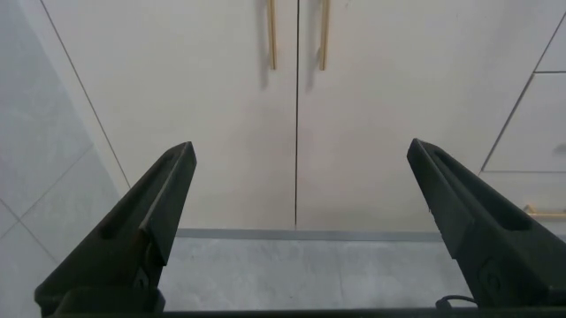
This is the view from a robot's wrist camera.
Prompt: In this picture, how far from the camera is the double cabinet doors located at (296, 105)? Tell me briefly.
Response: Close to 543 mm.

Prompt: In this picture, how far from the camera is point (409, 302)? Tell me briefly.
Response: Close to 730 mm.

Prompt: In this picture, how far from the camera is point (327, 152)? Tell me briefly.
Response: Close to 607 mm.

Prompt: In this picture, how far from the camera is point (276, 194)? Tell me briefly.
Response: Close to 689 mm.

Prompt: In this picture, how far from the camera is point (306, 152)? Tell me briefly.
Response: Close to 609 mm.

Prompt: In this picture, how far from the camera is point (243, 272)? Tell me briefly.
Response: Close to 801 mm.

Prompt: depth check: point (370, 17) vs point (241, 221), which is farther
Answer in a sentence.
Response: Point (241, 221), it's more distant.

